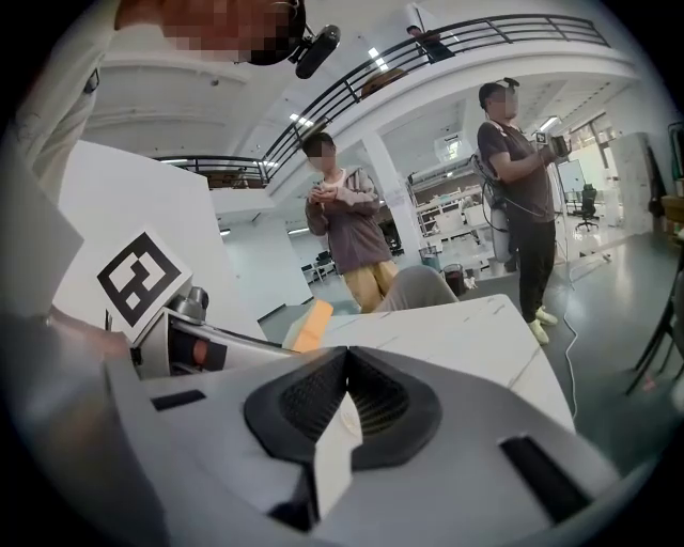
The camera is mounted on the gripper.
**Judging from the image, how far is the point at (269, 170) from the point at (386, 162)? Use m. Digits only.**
2.805

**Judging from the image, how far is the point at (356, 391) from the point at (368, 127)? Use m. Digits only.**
2.562

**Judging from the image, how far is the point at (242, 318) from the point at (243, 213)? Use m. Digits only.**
2.639

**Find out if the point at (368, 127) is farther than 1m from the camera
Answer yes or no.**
yes

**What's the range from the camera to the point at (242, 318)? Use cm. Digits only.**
108.2

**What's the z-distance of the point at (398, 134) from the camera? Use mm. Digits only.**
2183

